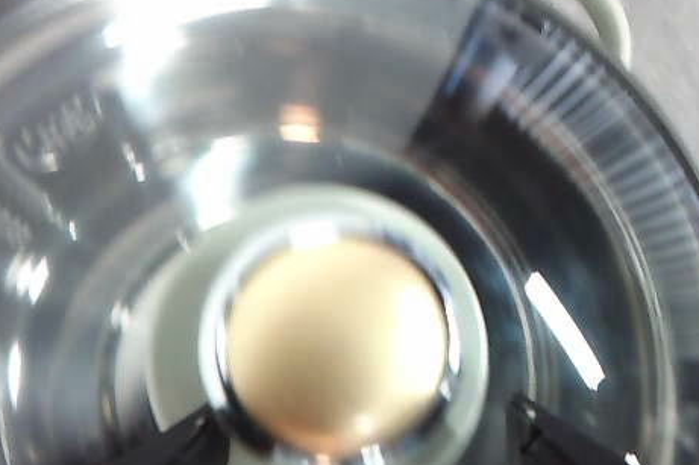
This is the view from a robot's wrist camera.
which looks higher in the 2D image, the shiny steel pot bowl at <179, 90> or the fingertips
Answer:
The shiny steel pot bowl at <179, 90> is higher in the 2D image.
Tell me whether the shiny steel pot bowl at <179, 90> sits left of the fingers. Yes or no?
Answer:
Yes
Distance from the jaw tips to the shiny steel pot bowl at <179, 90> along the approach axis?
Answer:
That'd be 10.7 centimetres.
